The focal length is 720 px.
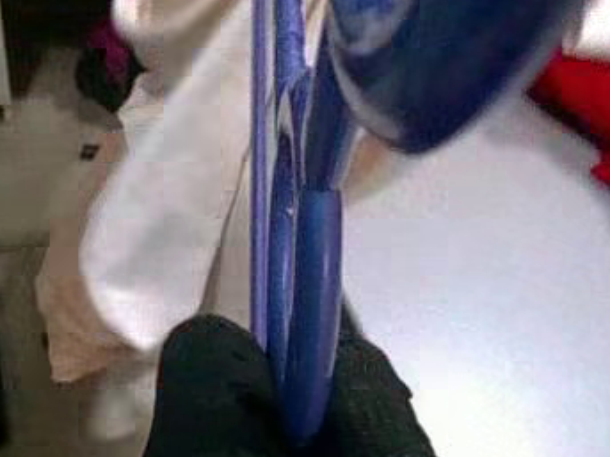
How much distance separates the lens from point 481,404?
26.1 cm

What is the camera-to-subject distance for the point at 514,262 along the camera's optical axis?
314mm

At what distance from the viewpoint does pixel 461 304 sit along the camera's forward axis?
29.0 cm

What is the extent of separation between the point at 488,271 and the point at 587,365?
0.171 feet

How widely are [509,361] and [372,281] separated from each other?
5.9 centimetres

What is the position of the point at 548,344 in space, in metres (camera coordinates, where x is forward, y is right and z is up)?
(0.289, 0.094, -0.046)

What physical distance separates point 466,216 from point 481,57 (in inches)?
11.05

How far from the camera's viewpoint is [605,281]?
0.321 meters

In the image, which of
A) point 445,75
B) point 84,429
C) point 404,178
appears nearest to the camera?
point 445,75

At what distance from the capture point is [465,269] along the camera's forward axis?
30.3cm

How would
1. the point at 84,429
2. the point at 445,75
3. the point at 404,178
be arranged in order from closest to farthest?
1. the point at 445,75
2. the point at 404,178
3. the point at 84,429

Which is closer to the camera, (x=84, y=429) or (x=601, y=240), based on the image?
(x=601, y=240)

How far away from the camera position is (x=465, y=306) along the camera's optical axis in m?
0.290

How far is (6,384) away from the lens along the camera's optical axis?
905 millimetres

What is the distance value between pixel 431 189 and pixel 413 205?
15 millimetres

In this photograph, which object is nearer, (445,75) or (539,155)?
(445,75)

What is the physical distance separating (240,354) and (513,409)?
0.212 m

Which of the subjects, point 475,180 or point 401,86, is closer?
point 401,86

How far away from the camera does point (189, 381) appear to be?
7.1 cm

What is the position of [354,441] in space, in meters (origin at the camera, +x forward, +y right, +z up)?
(0.066, 0.005, -0.020)

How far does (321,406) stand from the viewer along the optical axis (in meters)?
0.070

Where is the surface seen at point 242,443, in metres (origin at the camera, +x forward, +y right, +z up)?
(0.062, -0.005, -0.019)

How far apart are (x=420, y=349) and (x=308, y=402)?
20.6 cm
